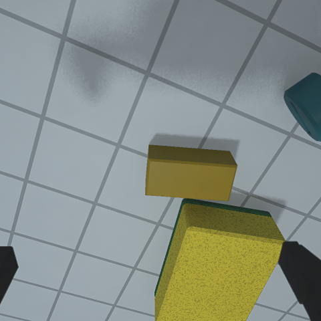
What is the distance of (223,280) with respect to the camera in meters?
0.22

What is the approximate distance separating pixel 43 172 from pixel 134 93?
3.53 inches

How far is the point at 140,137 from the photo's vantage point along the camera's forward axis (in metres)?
0.21

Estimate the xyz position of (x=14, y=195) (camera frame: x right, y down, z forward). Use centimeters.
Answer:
(-11.1, 2.7, 22.5)

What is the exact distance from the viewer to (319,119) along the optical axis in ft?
0.54

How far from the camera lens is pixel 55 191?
8.83 inches

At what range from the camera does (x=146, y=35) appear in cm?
17.6

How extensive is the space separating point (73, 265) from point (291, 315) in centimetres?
21.8

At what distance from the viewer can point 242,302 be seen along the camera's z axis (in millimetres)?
233

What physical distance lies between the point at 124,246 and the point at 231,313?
0.330ft

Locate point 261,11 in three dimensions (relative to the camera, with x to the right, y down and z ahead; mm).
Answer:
(58, -85, 172)

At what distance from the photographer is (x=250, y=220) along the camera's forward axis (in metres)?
0.22

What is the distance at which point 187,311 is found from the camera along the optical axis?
0.24 meters

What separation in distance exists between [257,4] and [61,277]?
0.26m

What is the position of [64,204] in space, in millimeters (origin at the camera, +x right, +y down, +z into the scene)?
(-75, 34, 230)

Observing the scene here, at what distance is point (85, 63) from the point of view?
0.599 ft
